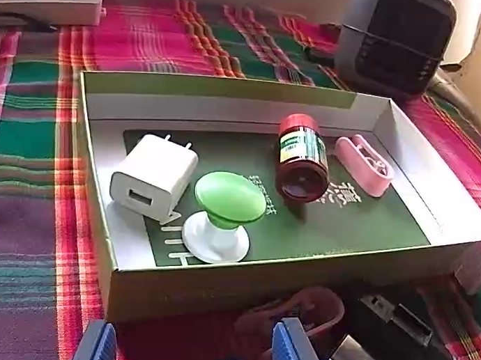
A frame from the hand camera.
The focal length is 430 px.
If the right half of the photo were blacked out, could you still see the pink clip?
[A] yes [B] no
B

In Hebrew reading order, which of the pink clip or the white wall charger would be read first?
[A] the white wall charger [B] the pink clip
B

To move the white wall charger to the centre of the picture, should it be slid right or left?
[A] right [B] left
A

